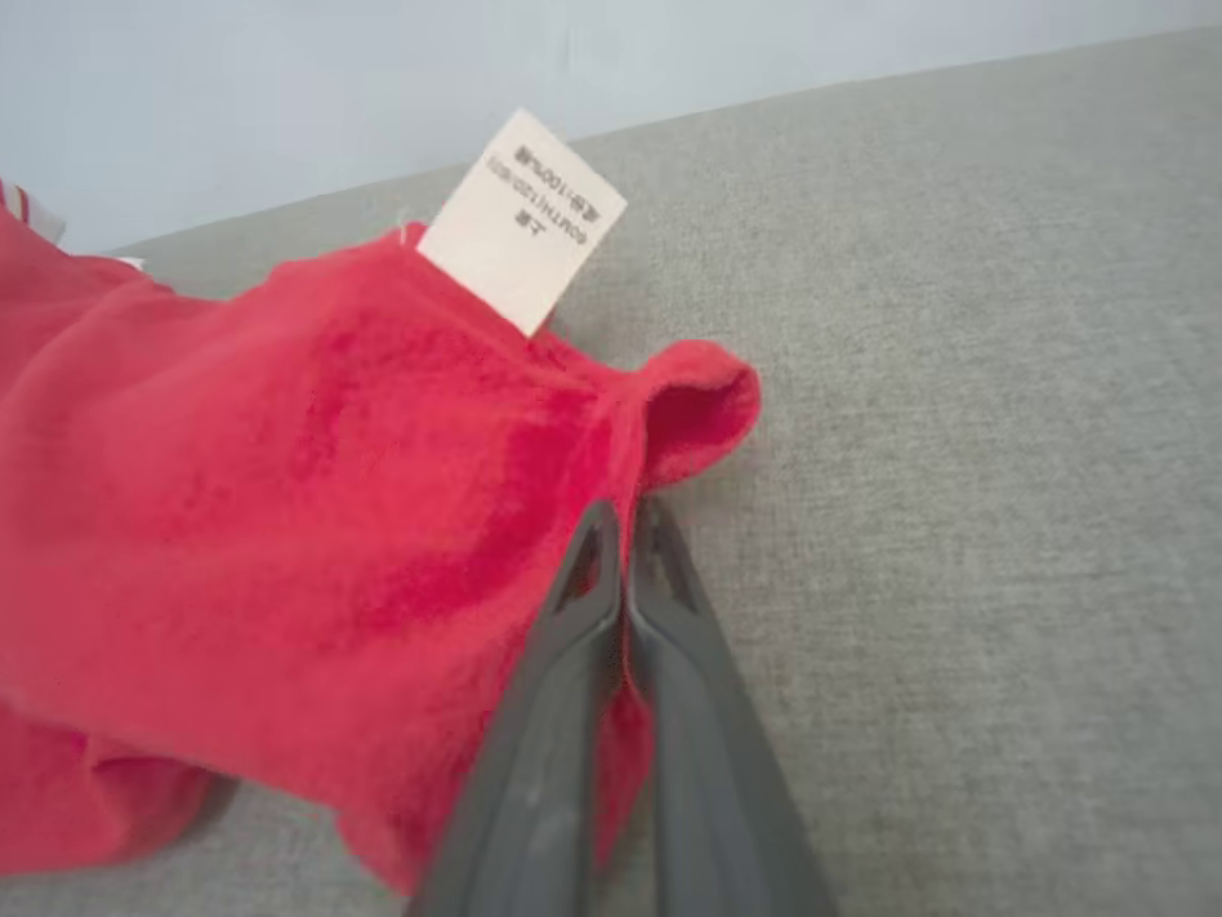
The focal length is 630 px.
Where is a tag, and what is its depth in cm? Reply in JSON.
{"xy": [530, 212], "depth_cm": 12.6}
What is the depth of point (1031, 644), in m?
0.091
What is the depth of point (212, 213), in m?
0.477
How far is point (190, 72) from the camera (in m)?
0.406
